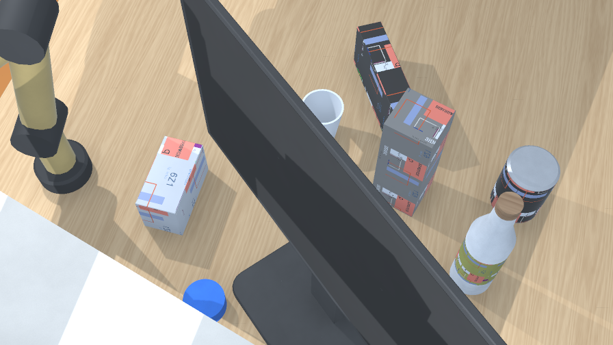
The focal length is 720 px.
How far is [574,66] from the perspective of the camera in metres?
1.227

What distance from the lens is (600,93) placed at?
1.201 meters

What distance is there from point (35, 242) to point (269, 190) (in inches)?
12.57

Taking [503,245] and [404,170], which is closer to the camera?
[503,245]

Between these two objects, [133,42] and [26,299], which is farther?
[133,42]

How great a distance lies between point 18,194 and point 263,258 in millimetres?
392

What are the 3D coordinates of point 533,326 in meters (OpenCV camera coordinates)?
(0.317, 0.215, 1.005)

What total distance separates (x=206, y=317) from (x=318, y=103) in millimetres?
597

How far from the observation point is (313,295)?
3.319 ft

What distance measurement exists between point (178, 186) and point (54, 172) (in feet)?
0.661

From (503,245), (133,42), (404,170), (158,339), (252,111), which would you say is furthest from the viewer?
(133,42)

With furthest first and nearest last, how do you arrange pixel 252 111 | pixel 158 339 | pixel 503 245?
pixel 503 245 → pixel 252 111 → pixel 158 339

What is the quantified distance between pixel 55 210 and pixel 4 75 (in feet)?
4.574

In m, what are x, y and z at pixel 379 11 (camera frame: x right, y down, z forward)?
(0.130, -0.287, 1.285)

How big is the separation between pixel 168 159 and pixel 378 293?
1.498 ft

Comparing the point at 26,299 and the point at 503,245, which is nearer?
the point at 26,299

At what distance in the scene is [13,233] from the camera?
62.2 cm

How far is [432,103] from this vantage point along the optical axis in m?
0.945

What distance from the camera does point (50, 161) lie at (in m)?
1.047

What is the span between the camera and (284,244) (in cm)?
105.4

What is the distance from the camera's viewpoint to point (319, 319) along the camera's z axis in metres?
0.998

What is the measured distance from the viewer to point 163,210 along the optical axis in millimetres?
1008

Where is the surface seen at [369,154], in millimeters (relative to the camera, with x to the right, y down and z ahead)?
(99, -29, 1140)
